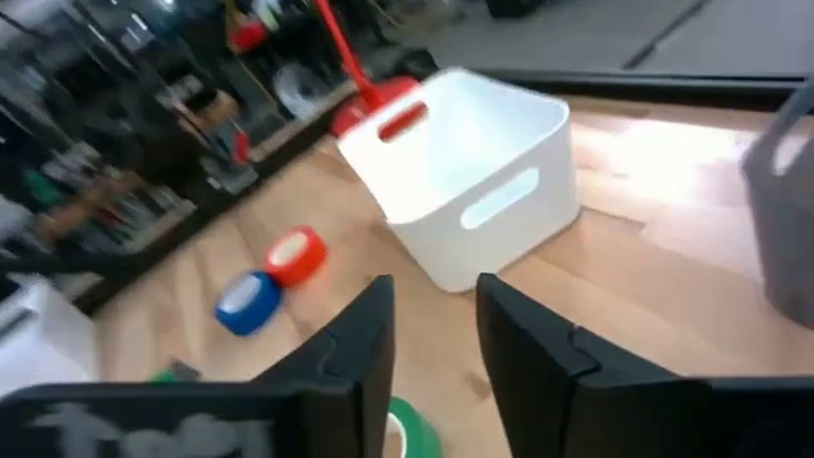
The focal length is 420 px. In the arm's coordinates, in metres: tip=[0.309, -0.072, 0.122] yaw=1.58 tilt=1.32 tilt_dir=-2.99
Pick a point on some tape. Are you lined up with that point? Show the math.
Tape: pixel (295, 256)
Where the gripper would land if lowered straight down: below the picture
Offset right in the picture ≈ -0.185 m
Offset up in the picture ≈ 0.222 m
Picture right, in the arm's axes = (cos(yaw), sin(yaw)) = (cos(1.58), sin(1.58)) = (-0.009, 1.000)
Picture up, in the arm's axes = (-sin(yaw), cos(yaw)) = (-1.000, -0.009)
Move = offset right * picture right + offset up * picture up = -0.185 * (-0.009, 1.000) + 0.222 * (-1.000, -0.009) = (-0.220, -0.187) m
New position = tip + move = (0.309, -0.072) + (-0.220, -0.187) = (0.089, -0.259) m
Distance to move = sqrt((-0.220)^2 + (-0.187)^2) = 0.289 m
Lined up (within 0.02 m)? 0.289 >= 0.02, so no
